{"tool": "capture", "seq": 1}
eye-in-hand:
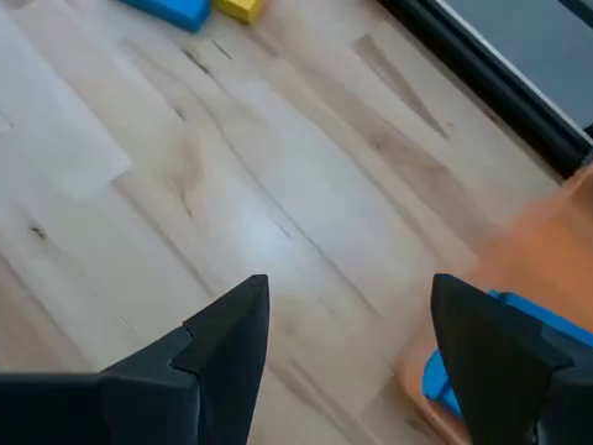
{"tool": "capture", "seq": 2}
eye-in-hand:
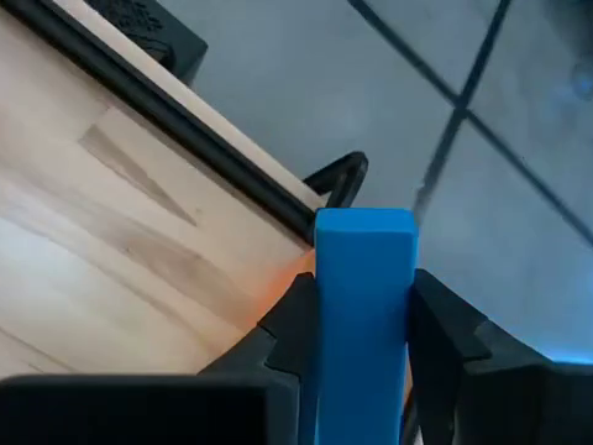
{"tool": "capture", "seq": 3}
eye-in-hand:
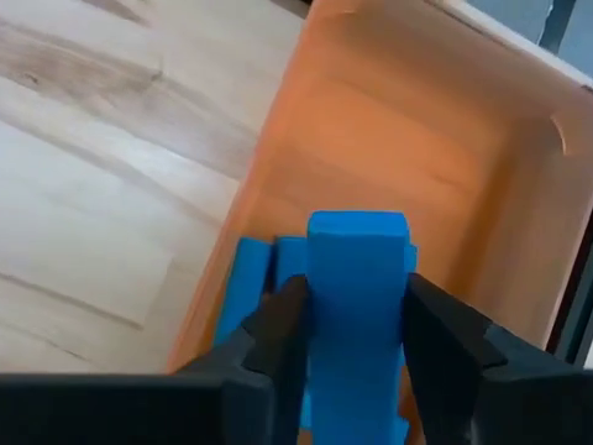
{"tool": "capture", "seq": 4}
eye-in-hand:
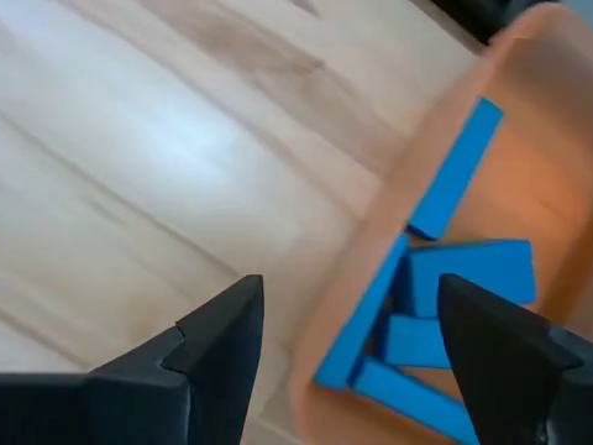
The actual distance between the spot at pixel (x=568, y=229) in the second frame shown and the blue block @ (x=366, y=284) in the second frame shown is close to 95.5 inches.
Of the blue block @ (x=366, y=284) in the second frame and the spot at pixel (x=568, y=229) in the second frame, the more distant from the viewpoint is the spot at pixel (x=568, y=229) in the second frame.
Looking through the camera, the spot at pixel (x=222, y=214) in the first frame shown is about 10.4 inches away.
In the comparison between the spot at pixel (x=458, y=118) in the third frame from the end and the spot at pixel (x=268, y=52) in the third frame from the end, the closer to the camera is the spot at pixel (x=268, y=52) in the third frame from the end.
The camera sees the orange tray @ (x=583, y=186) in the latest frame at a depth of 8.9 inches.
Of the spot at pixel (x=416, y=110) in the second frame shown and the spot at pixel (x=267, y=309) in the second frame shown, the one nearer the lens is the spot at pixel (x=267, y=309) in the second frame shown.
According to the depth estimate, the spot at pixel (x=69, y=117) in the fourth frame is 7.2 inches from the camera.
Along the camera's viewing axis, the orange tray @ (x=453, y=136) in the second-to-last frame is 8.4 inches out.
